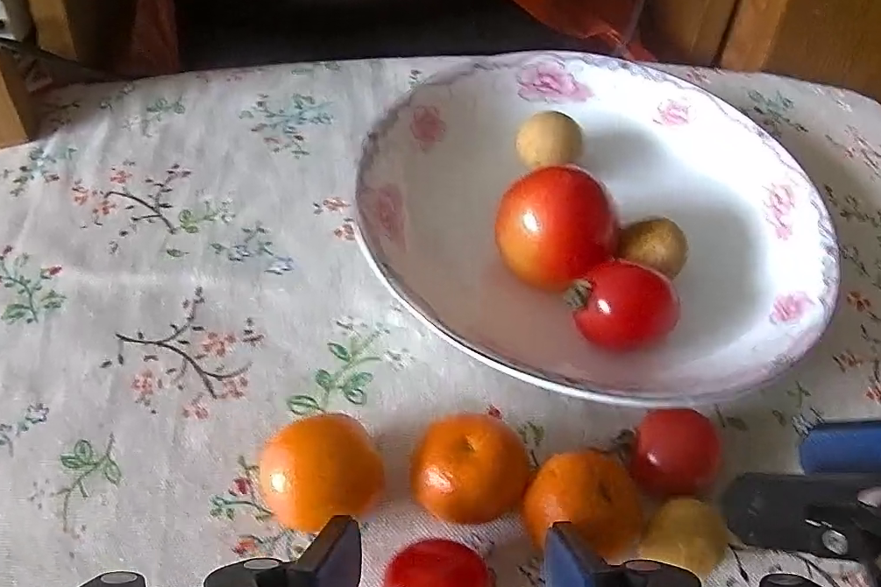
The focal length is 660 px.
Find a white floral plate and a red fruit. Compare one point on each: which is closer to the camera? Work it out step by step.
White floral plate: at (671, 151), depth ≈ 26.9 cm
Red fruit: at (555, 222), depth ≈ 20.3 cm
Depths: 20.3 < 26.9
Closer to the camera: red fruit
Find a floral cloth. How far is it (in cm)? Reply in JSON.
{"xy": [53, 384], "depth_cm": 20.1}
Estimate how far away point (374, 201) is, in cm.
21.8
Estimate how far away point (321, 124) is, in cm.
28.7
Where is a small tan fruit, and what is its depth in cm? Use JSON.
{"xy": [652, 242], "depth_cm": 21.4}
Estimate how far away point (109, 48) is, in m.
0.309
